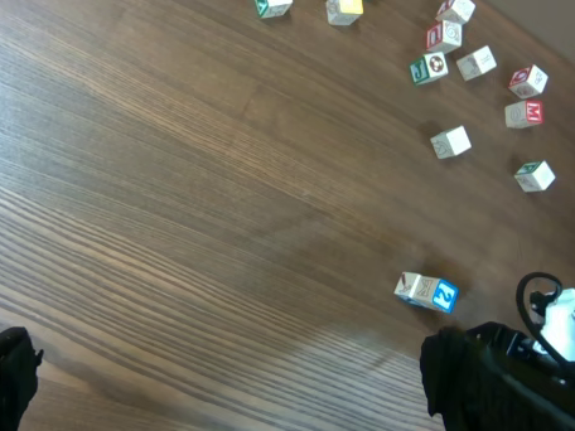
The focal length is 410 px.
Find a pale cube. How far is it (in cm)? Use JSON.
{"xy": [530, 78], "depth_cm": 55.7}
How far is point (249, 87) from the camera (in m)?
0.468
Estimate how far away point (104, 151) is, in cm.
41.7
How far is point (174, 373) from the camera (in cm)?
41.9
